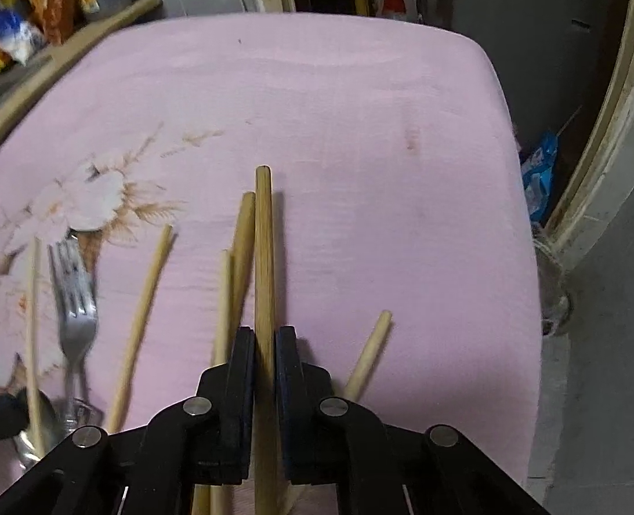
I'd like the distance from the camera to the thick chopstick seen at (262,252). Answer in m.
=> 0.147 metres.
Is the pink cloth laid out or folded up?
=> Laid out
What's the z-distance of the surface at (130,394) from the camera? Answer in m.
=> 0.130 metres.
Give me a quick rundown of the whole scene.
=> A pink surface with a floral print on the left has several wooden sticks and some metal cutlery on it. A black gripper comes in from the bottom edge. There's grey floor and a blue wrapper off to the right.
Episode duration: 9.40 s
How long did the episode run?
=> The episode ran for 9.40 s.
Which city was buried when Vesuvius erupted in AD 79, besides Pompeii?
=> Herculaneum was buried too.
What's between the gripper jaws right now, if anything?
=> A wooden stick is between the jaws.
